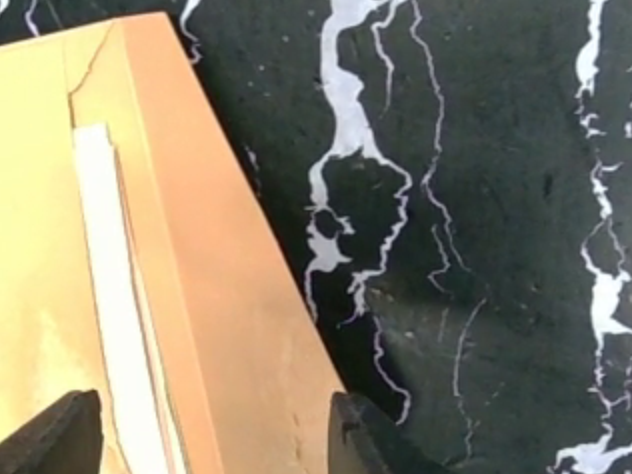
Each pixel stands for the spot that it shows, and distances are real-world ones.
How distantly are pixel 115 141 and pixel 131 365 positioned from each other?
0.060 meters

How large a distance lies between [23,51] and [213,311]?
8.1 centimetres

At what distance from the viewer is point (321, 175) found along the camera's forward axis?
208 millimetres

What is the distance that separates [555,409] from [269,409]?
72 millimetres

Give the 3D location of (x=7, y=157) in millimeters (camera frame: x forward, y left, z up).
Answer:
(225, 81, 21)

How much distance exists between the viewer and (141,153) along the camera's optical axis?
0.216 metres

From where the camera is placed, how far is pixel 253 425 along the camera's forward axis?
230 mm

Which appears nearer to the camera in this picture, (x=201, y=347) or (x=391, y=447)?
(x=391, y=447)

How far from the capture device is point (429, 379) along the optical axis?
21.5 centimetres

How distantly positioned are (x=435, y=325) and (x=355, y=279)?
0.022 meters

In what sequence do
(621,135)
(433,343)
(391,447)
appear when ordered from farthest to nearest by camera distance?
(433,343), (621,135), (391,447)

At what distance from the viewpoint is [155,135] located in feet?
0.702

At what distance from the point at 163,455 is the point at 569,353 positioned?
11.2 centimetres

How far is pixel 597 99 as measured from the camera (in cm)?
18.9

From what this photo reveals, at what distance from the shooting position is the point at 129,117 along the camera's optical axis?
214 mm

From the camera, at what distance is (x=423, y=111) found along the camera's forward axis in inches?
7.80

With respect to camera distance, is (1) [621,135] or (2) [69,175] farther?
(2) [69,175]

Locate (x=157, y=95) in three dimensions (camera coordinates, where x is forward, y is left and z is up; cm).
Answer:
(21.1, 3.9, 3.4)

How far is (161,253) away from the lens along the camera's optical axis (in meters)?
0.222

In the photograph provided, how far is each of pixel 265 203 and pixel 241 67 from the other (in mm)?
33

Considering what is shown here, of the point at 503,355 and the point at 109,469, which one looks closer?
the point at 503,355

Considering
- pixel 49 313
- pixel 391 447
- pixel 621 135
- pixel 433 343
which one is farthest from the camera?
pixel 49 313

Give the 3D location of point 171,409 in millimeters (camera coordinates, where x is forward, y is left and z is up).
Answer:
(234, 40, -47)
